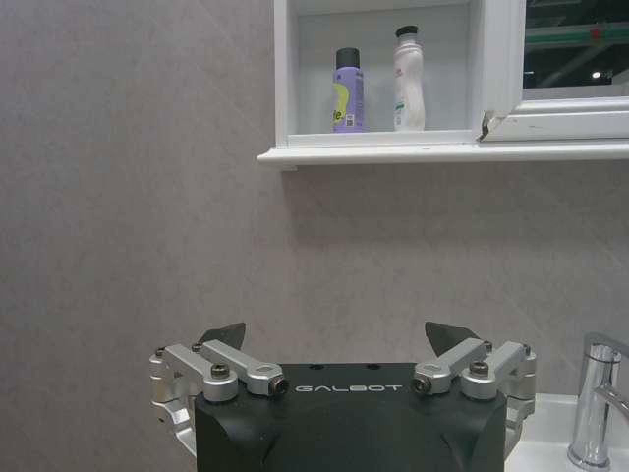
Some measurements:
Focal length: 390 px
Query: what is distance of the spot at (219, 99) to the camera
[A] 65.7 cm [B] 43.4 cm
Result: A
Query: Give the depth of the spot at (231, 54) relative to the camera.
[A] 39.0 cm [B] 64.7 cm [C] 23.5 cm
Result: B
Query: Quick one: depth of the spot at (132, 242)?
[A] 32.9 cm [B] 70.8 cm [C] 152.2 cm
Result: B
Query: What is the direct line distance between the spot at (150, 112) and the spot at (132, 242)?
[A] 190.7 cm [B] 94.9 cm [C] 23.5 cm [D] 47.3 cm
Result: C
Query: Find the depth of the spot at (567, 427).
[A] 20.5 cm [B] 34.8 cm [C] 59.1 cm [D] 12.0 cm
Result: C
